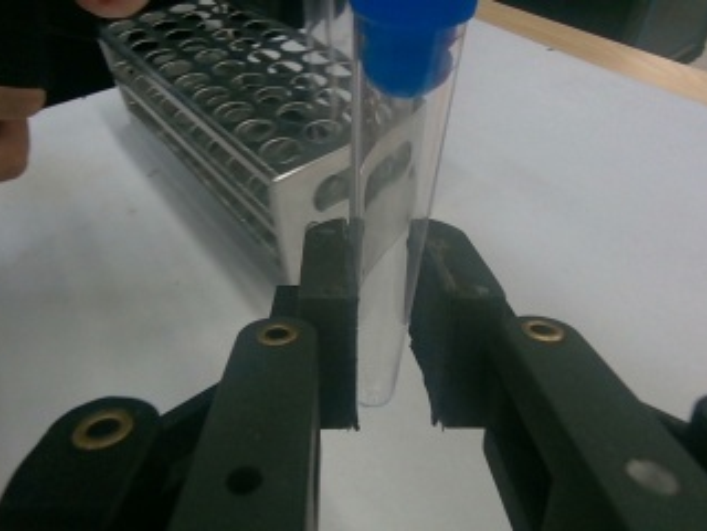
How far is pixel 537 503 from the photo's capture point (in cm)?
6.5

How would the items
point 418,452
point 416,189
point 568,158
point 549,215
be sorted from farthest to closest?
point 568,158, point 549,215, point 418,452, point 416,189

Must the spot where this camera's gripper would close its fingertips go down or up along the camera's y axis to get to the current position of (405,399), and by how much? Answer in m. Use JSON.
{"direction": "down", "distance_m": 0.052}

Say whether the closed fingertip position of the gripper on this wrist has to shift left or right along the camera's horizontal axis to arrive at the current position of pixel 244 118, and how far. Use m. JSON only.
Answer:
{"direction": "left", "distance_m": 0.060}

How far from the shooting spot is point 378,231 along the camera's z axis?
74mm

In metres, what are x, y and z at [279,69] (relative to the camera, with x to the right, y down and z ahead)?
(-0.042, -0.110, 0.269)

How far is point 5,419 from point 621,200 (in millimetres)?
347

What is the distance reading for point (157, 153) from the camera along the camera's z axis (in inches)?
13.75

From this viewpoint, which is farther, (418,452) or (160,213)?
(160,213)

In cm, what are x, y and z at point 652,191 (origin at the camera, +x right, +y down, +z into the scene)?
(18.6, -4.6, 29.9)

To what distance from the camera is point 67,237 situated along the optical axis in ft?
0.956

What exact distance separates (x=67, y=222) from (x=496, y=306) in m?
0.304

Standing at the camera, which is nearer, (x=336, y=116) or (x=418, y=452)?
(x=418, y=452)

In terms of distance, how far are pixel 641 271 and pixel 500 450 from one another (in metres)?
0.221

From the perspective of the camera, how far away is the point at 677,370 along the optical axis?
0.701 ft

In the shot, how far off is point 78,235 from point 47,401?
11.5 cm

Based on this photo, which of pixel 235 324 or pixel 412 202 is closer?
pixel 412 202

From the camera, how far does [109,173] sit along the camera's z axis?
33.5cm

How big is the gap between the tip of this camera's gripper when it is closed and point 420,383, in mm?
115

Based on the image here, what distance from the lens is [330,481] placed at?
0.187 metres

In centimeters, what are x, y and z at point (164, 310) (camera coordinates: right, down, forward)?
(-9.9, 2.4, 24.9)

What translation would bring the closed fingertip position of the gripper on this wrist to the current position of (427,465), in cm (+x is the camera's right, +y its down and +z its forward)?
(2.2, 7.3, 7.8)

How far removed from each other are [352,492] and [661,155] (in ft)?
0.975

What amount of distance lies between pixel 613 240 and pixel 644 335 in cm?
6.5

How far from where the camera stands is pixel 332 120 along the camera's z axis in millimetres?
228

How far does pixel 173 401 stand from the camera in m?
0.213

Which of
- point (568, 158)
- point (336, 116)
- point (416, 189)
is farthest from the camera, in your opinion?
point (568, 158)
